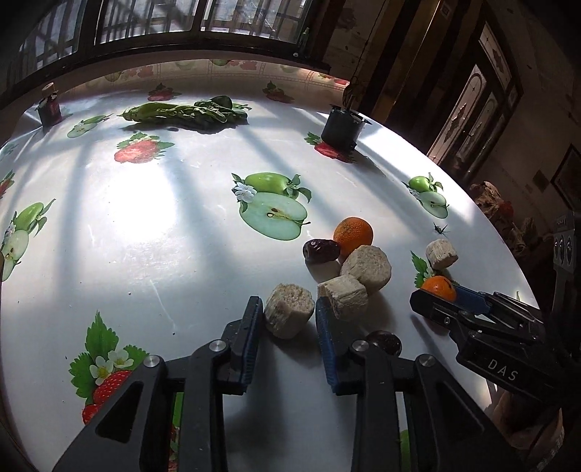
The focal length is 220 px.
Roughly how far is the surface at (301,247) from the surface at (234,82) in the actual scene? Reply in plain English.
I get 45.8 cm.

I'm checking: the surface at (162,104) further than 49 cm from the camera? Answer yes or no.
No

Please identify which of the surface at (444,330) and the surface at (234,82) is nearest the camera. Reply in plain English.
The surface at (444,330) is closest.

